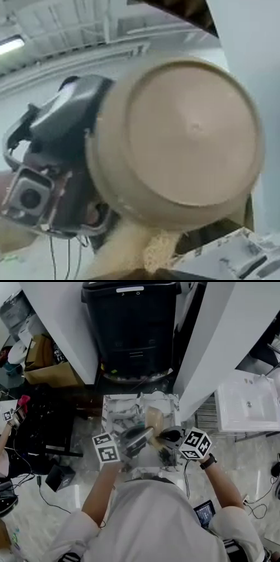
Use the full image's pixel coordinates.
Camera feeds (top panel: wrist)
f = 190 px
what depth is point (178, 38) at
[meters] I'd estimate 3.449m.
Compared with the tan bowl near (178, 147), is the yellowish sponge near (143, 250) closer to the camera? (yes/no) No.
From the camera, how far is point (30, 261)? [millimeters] Somewhere near 1887mm.
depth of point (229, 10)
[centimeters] 69.8cm, roughly.
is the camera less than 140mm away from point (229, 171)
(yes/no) Yes.
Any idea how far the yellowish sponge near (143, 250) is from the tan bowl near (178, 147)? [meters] Roughly 0.069m.
